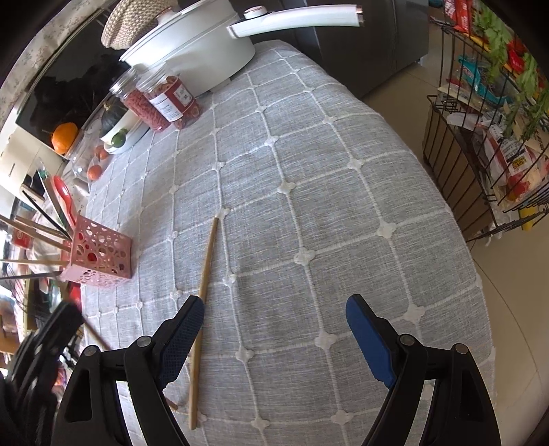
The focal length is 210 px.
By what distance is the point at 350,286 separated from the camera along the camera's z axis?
15.2cm

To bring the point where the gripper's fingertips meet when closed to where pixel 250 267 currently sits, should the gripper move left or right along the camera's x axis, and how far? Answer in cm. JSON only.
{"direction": "left", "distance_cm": 2.3}

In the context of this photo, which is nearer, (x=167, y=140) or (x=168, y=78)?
(x=168, y=78)

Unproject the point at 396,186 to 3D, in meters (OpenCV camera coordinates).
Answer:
(0.106, -0.048, 0.159)

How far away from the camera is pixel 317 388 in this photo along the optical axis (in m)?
0.133

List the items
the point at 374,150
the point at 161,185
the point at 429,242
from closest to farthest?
1. the point at 429,242
2. the point at 374,150
3. the point at 161,185

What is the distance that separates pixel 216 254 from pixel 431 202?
207 mm

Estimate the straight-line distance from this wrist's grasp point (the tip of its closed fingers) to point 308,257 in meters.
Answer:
0.053

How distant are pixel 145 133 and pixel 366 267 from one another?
0.471m

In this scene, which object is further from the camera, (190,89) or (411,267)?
(190,89)

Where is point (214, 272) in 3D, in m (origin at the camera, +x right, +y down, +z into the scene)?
(-0.059, 0.030, 0.196)

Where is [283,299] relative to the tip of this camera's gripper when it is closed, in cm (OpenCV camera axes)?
(0.5, 1.1, 3.8)

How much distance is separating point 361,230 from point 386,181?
5.2 cm

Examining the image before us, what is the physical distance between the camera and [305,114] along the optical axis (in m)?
0.218

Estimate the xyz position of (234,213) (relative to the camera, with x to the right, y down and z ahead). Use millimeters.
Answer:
(-42, -28, 208)

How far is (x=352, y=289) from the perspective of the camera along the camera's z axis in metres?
0.151

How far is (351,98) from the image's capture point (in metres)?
0.201

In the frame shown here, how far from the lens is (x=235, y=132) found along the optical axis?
0.246 m

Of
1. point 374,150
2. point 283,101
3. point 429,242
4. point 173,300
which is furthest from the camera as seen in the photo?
point 283,101

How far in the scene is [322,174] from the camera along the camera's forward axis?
188 mm

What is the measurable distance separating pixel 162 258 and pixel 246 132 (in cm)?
18.6

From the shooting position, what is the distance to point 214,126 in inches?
10.42

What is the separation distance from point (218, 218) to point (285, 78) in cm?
23.8

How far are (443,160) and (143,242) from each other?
22.58 inches

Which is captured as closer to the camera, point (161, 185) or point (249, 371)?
point (249, 371)

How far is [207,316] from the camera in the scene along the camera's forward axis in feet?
0.611

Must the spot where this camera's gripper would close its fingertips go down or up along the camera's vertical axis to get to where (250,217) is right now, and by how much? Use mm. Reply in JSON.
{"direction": "up", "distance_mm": 59}
